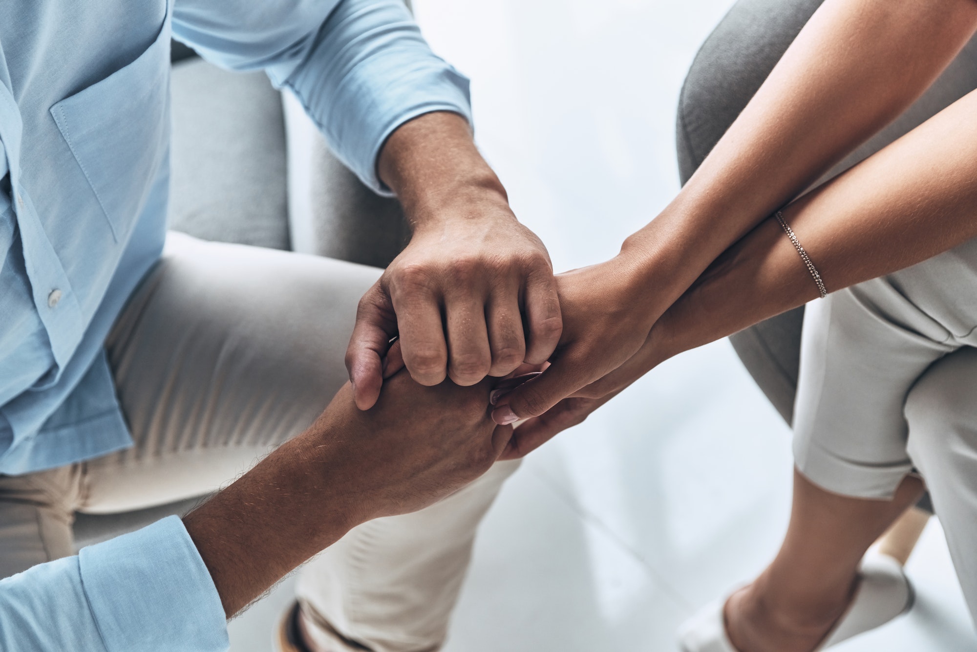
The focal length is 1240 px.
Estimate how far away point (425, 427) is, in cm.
72.0
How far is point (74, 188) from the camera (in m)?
0.724
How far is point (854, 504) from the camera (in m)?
0.839
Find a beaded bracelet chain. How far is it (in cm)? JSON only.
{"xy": [802, 254], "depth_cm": 73.1}
